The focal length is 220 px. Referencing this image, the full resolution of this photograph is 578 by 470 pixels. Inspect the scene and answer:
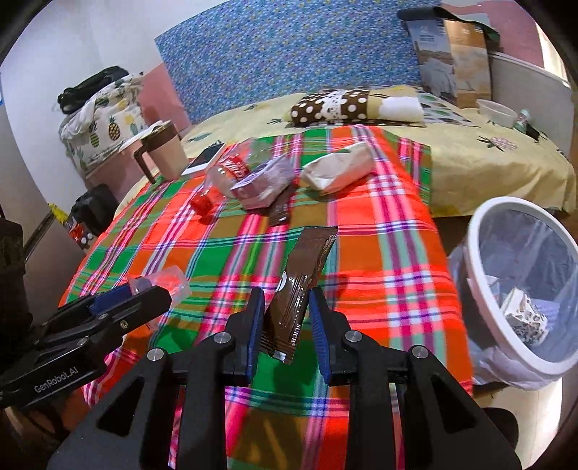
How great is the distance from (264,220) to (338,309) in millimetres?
145

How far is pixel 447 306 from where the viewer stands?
13.5 centimetres

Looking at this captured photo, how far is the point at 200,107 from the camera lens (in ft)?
4.257

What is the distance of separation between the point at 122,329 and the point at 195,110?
5.434ft

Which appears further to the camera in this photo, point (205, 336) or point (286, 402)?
point (205, 336)

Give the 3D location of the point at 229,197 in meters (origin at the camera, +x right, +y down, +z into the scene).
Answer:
(-0.081, -0.065, 0.326)

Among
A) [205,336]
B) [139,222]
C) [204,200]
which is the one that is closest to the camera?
[205,336]

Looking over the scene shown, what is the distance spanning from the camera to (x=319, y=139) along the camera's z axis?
38.7cm

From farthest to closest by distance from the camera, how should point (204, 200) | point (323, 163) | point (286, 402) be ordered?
point (204, 200) > point (323, 163) > point (286, 402)

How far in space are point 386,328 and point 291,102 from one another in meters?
1.233

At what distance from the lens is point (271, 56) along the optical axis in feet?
3.346

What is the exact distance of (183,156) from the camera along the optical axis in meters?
0.473

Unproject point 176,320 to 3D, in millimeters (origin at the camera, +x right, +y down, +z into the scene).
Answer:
(-104, 79, 192)

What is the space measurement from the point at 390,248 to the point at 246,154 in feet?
1.106

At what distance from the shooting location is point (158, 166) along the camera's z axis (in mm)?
447

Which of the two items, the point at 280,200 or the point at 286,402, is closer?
the point at 286,402

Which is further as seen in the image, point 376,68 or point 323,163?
point 376,68

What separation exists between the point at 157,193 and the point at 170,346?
1.231ft

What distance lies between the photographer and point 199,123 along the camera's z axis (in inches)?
54.18

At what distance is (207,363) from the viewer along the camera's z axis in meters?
0.063

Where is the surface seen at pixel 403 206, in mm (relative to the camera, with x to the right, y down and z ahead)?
(134, -37, 218)

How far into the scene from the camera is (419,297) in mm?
149

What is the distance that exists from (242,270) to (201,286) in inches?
1.88
